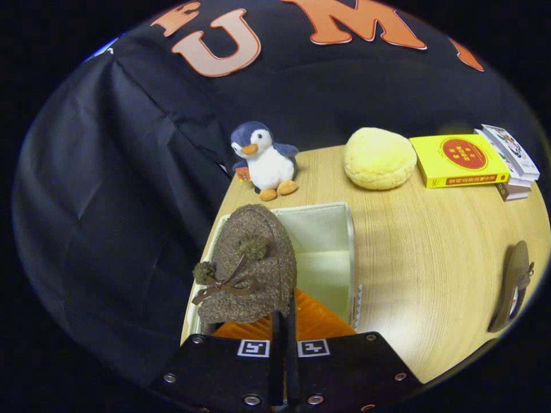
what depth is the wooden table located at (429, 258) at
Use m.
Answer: Roughly 0.250 m.
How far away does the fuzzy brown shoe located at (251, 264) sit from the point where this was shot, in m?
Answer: Looks like 0.125 m.
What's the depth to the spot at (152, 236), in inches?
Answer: I'd say 26.2 in.
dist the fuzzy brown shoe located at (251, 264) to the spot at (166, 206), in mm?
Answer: That's roughly 881 mm.
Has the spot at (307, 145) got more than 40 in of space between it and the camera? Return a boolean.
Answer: False
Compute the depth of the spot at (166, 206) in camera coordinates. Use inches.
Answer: I'd estimate 32.6 in.
